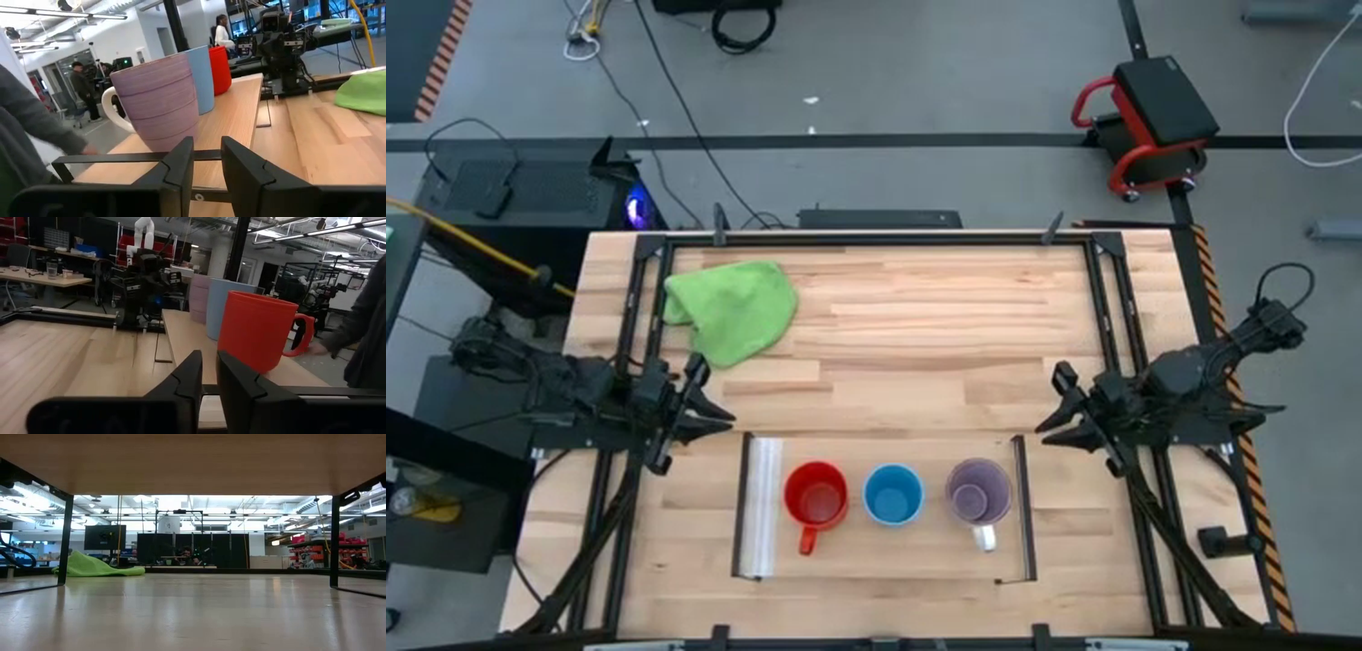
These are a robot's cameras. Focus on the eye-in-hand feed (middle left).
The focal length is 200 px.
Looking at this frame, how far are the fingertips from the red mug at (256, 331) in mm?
129

